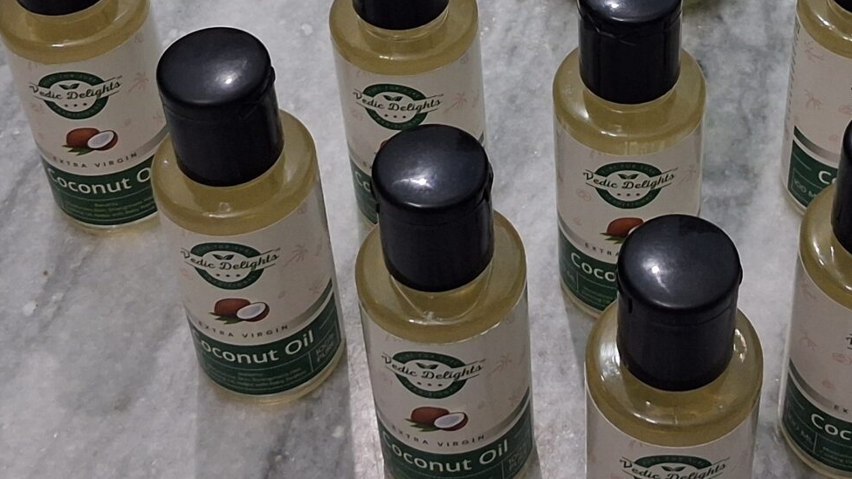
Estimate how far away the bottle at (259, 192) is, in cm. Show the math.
Opposite edges: (199, 30), (292, 398)
True size ≈ 10.5 cm
Size in pixels = √((292 - 199)² + (398 - 30)²) = 380 px
Focal length ≈ 1740 px
Distance from the camera = focal length × true size / size in pixels = 1740 × 10.5 / 380 = 48.1 cm
